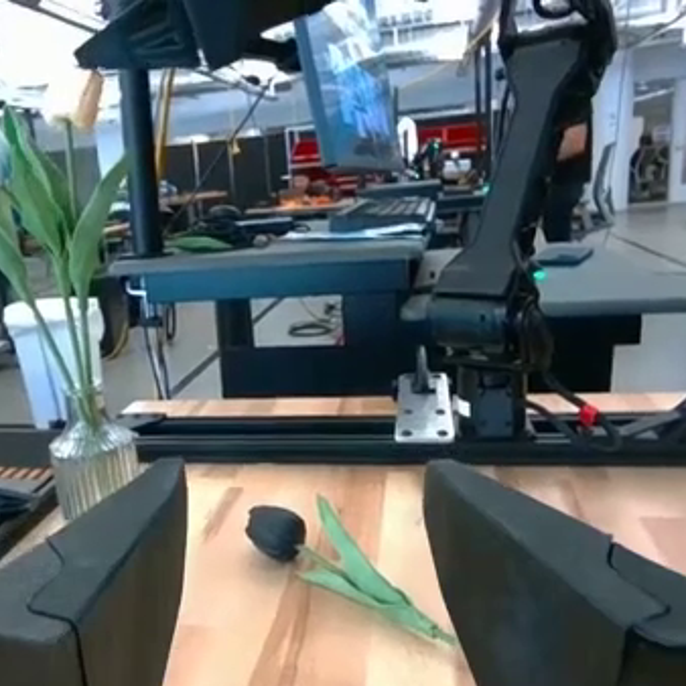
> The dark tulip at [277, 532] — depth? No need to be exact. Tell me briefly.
Looking through the camera, the dark tulip at [277, 532] is about 43 cm away.
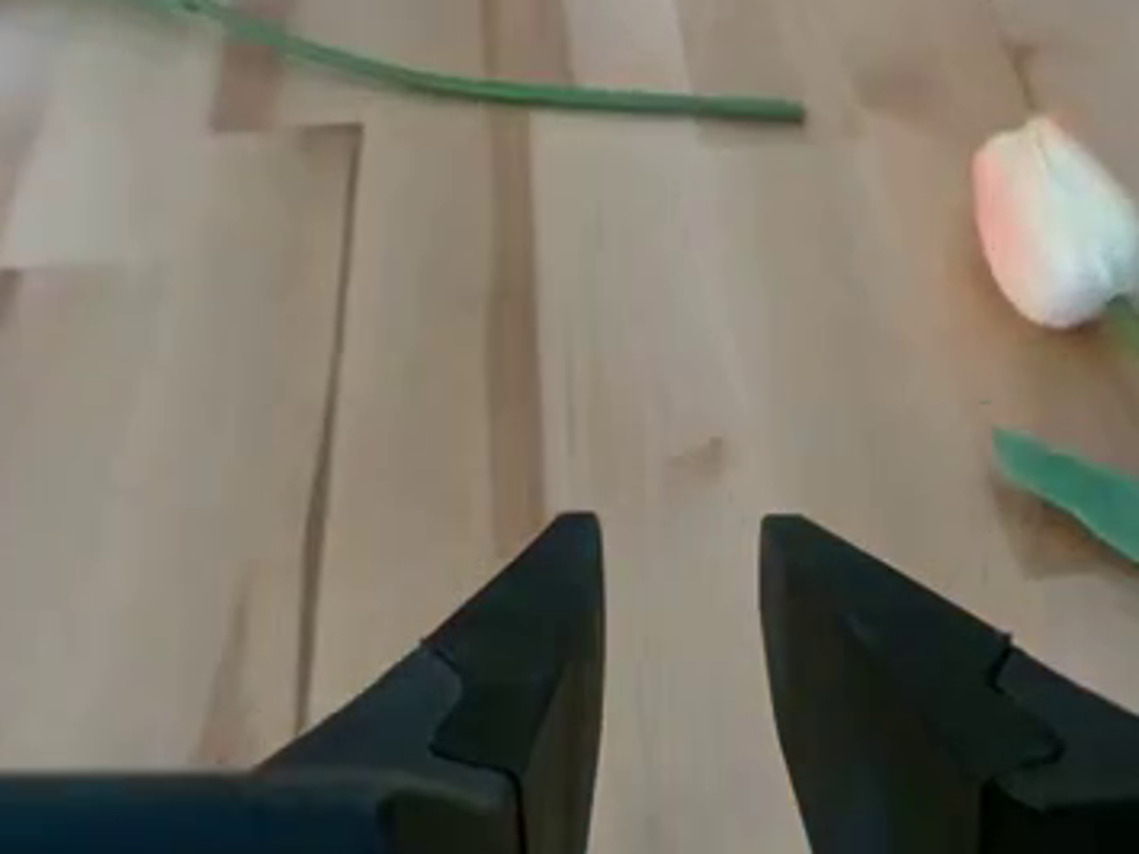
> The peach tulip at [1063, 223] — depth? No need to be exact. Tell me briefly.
Looking through the camera, the peach tulip at [1063, 223] is about 21 cm away.
